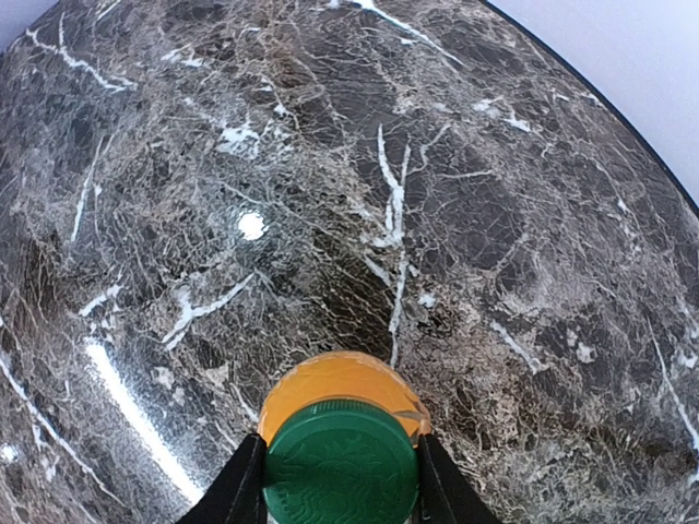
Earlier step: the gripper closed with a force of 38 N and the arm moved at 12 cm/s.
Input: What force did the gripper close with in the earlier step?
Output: The gripper closed with a force of 38 N.
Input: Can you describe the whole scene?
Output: A dark brown and grey marble-patterned surface with white veins fills most of the view, with bright reflections of lights on it. At the bottom, black gripper fingers hold an orange bottle with a green cap. A pale area is visible beyond the surface's curved edge at the upper right.
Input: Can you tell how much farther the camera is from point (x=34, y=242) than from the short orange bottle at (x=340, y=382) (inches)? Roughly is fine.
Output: approx. 4 inches
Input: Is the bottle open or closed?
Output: The bottle is closed, with its cap on.
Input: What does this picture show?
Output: A black gripper is holding an orange bottle with a green cap over a dark marble-patterned surface.
